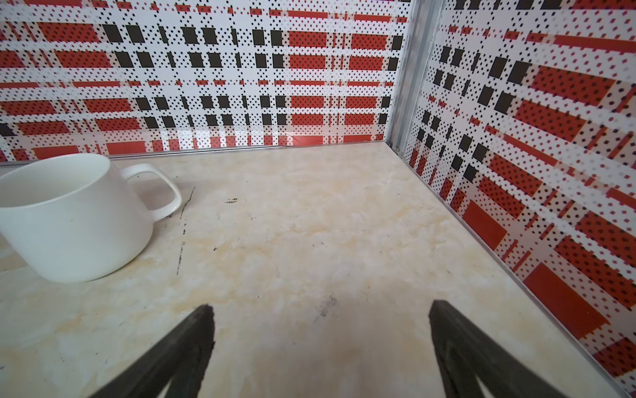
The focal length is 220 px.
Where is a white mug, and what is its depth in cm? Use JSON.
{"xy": [69, 221], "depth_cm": 18.0}
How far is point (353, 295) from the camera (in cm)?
21.6
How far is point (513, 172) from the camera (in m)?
0.288
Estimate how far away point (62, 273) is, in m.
0.198
